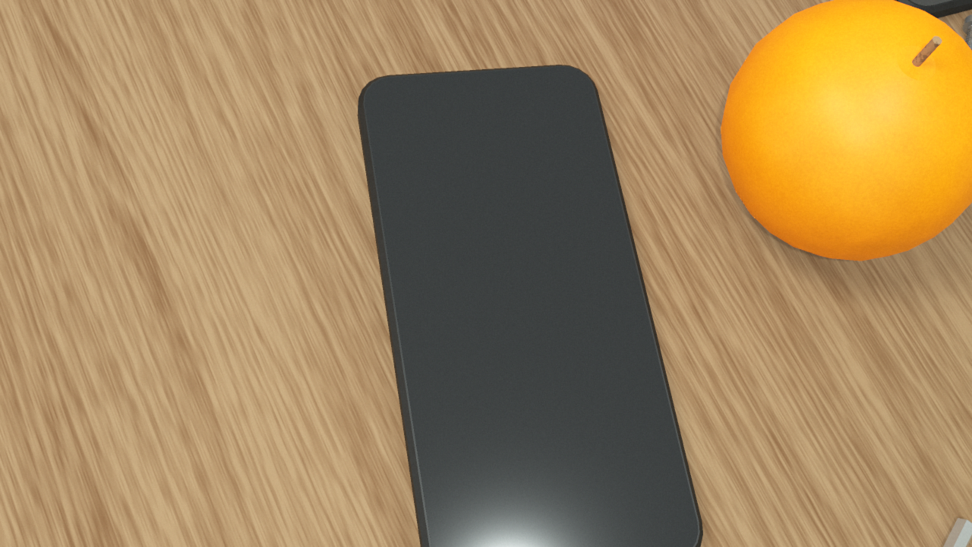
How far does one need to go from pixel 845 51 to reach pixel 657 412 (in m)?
0.109

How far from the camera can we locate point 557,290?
30.8 centimetres

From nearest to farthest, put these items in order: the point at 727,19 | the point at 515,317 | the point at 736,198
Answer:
1. the point at 515,317
2. the point at 736,198
3. the point at 727,19

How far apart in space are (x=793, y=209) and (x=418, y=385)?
0.113 meters

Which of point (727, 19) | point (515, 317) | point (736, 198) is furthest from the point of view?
point (727, 19)

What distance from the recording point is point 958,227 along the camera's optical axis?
34.8 cm

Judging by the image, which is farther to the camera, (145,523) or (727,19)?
(727,19)

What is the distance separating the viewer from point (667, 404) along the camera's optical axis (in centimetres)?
30.0

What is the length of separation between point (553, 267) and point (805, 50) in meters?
0.091

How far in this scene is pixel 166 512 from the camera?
0.276m

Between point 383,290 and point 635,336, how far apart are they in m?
0.073

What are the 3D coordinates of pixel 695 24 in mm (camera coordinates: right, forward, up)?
(71, 363, 84)

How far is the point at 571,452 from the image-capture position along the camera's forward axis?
290mm

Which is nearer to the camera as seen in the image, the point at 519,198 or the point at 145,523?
the point at 145,523

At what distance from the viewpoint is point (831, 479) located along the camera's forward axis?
307mm

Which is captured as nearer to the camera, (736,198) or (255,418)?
(255,418)

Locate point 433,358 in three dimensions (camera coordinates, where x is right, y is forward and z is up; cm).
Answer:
(-1.4, 29.4, -2.3)

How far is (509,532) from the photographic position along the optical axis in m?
0.279

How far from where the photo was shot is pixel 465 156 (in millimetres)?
320

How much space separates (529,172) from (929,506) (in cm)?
15.1

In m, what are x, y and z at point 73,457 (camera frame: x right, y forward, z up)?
(-0.107, 0.277, -0.048)

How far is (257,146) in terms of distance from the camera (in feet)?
1.050

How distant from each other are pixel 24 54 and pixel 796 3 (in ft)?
0.830
